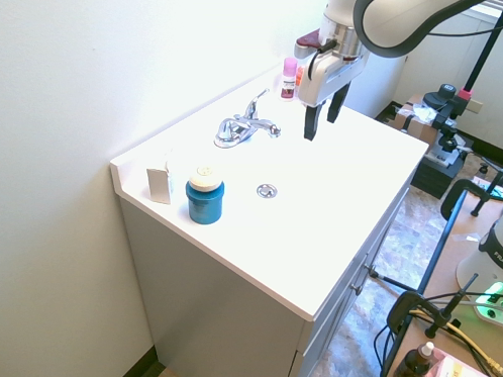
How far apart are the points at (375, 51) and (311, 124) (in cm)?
22.0
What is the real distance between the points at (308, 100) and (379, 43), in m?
0.165
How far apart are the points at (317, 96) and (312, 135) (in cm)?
11.5
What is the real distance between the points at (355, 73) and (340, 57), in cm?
10.3
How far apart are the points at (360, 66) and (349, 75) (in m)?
0.039
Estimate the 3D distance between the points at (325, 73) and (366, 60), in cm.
16.9
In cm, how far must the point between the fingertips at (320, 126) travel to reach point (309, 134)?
4.9
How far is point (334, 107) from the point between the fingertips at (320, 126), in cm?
5.0
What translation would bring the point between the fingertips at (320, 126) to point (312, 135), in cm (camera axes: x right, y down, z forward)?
-1.8, 2.3, -4.1
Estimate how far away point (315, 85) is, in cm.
64.0
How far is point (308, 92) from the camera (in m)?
0.652
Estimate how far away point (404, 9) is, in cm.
49.4
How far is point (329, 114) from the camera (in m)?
0.823
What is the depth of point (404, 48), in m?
0.524
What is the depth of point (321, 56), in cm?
62.9
